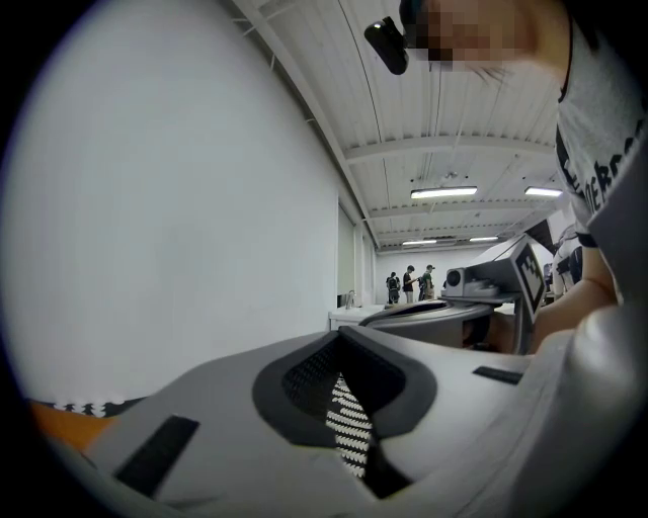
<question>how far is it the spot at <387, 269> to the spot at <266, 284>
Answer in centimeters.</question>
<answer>390.4 centimeters</answer>
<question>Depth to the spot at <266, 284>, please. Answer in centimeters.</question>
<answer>82.8 centimeters</answer>
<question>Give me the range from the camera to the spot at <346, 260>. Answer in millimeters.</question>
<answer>2789 millimeters</answer>
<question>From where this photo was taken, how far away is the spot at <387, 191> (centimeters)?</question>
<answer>283.2 centimeters</answer>
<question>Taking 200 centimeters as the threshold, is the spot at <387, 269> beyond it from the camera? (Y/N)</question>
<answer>Y</answer>
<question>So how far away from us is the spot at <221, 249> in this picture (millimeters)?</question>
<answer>590 millimeters</answer>
